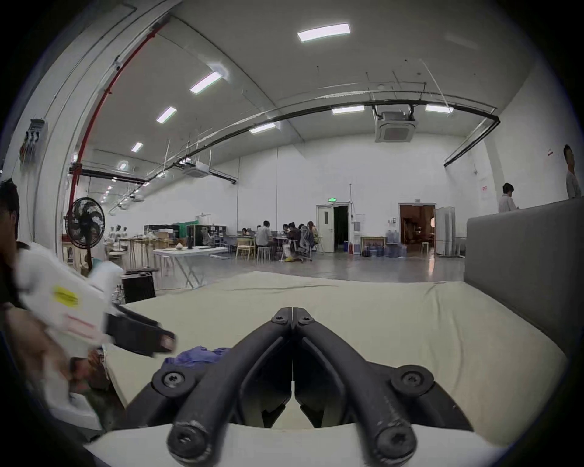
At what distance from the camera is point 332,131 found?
21.998 feet

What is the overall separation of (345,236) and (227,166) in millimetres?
7984

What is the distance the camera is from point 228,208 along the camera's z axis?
31.337ft

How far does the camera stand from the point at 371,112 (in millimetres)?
5007

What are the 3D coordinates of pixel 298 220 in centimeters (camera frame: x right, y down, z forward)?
(31.2, -61.5, 786.0)

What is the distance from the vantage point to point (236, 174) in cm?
935.5

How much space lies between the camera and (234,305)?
85.2cm

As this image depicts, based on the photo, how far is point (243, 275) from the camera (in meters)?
1.51

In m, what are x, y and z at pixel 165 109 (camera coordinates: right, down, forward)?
(-4.552, -4.451, 3.983)

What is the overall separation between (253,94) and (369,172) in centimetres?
541.2

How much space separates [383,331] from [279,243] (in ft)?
16.79

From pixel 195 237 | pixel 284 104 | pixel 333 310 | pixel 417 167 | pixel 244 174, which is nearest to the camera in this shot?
pixel 333 310

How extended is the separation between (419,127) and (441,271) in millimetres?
6230

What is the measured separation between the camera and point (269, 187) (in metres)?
8.46

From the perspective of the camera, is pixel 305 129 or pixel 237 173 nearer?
pixel 305 129

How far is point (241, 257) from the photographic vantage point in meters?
5.99

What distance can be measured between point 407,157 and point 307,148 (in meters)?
4.68

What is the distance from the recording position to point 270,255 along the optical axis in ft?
18.04

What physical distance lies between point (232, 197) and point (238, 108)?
535.9cm

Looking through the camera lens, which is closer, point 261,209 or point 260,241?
point 260,241

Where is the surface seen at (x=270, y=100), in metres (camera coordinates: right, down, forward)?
(-0.725, -4.434, 4.630)

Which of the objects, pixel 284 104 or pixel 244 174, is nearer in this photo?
pixel 284 104

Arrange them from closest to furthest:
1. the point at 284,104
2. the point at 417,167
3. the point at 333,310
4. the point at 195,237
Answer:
the point at 333,310 < the point at 284,104 < the point at 417,167 < the point at 195,237
